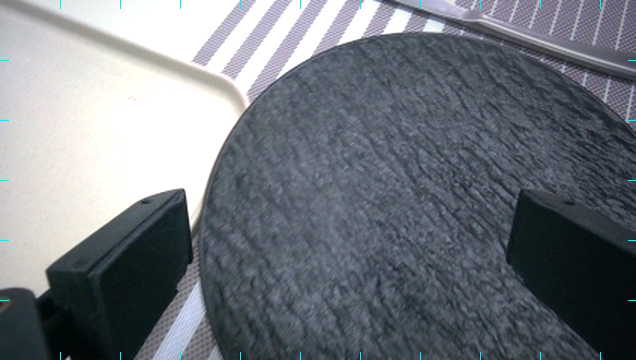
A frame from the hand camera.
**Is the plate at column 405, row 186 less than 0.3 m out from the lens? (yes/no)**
Yes

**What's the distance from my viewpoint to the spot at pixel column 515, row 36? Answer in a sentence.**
The spot at pixel column 515, row 36 lies at roughly 0.201 m from the camera.

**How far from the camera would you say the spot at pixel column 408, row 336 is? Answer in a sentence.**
Measured from the camera, the spot at pixel column 408, row 336 is 0.133 m away.

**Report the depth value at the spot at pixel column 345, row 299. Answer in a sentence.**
Measured from the camera, the spot at pixel column 345, row 299 is 0.138 m away.

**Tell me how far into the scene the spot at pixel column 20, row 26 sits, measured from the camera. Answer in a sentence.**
The distance from the camera to the spot at pixel column 20, row 26 is 0.220 m.

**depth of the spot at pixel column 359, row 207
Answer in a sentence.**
The distance from the camera to the spot at pixel column 359, row 207 comes out to 0.154 m.

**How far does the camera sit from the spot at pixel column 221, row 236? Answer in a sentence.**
From where the picture was taken, the spot at pixel column 221, row 236 is about 0.143 m away.

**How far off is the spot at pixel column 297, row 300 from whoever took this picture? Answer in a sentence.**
The spot at pixel column 297, row 300 appears at a camera distance of 0.137 m.

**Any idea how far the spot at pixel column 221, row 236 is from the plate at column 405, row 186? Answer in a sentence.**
A string stretched from the spot at pixel column 221, row 236 to the plate at column 405, row 186 would measure 0.089 m.

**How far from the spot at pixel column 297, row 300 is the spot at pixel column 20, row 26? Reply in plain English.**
Straight-line distance, the spot at pixel column 20, row 26 to the spot at pixel column 297, row 300: 0.261 m.

